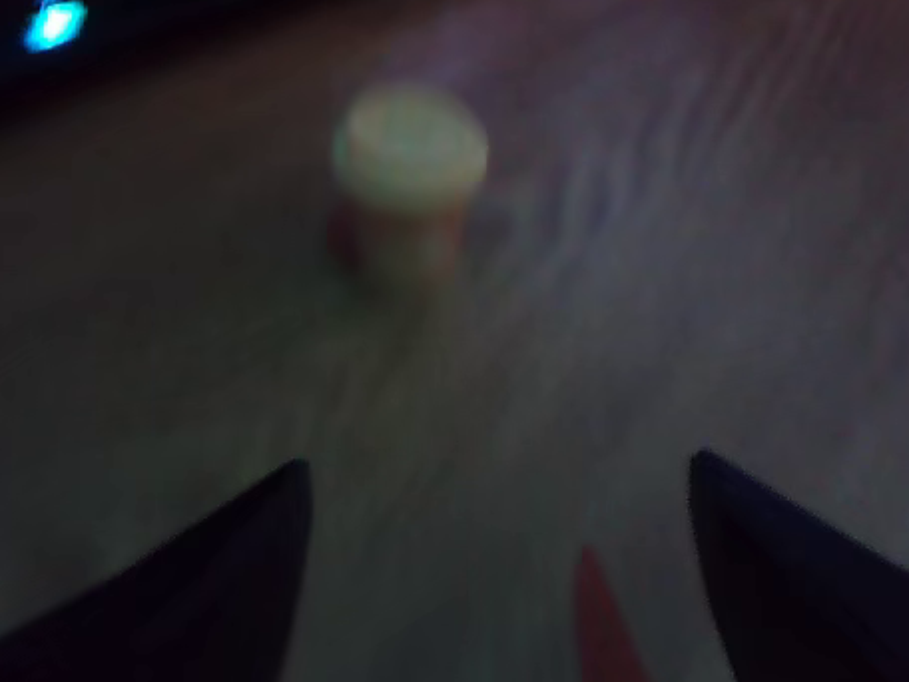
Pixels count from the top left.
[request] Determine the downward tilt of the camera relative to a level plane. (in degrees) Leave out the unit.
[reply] 47
